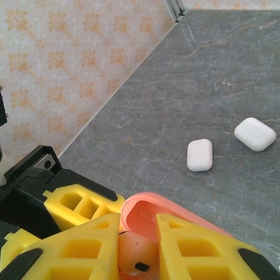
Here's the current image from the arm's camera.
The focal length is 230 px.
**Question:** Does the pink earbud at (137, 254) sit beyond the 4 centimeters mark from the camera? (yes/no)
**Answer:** Yes.

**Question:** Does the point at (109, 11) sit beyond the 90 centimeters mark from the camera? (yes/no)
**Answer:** No.

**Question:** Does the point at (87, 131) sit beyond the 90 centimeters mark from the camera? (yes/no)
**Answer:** No.

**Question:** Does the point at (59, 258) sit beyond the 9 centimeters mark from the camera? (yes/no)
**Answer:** No.

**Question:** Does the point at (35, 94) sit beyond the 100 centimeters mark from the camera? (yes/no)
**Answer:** No.

